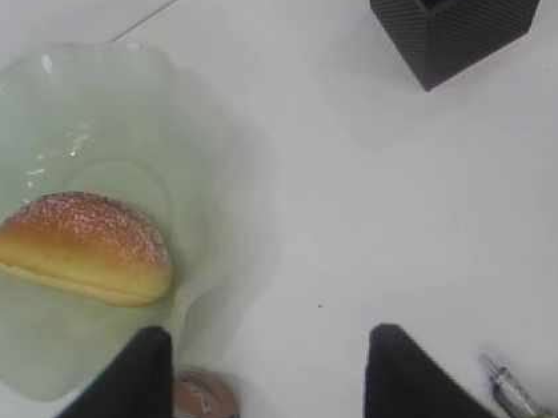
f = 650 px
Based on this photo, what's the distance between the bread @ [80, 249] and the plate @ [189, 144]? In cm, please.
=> about 9.7cm
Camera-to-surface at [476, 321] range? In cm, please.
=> about 38.2cm
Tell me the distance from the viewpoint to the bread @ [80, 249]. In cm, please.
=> about 37.4cm
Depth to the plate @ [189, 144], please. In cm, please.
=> about 41.7cm
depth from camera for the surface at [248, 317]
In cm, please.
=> about 41.0cm
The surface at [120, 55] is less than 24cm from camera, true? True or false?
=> false
